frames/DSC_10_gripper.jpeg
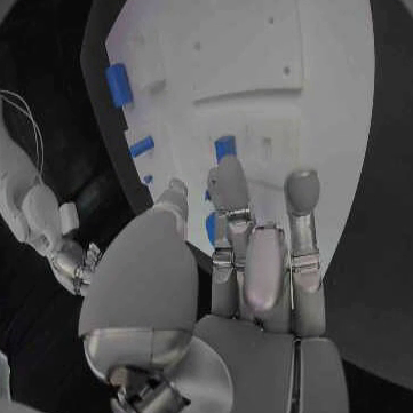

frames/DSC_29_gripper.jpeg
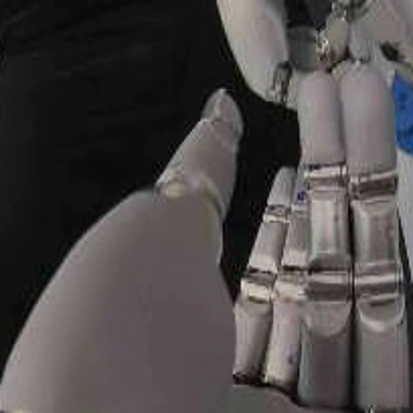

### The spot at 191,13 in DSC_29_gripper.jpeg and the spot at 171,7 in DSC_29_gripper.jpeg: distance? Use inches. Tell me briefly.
My estimate is 4.6 inches.

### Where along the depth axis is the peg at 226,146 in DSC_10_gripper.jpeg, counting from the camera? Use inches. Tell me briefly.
Roughly 5.1 inches.

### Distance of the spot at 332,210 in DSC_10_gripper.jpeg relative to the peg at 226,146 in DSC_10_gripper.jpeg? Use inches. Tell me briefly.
Around 4.0 inches.

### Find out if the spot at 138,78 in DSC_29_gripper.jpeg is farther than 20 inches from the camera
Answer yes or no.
Yes.

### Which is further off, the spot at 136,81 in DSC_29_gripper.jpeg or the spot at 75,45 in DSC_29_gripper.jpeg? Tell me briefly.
Farther: the spot at 75,45 in DSC_29_gripper.jpeg

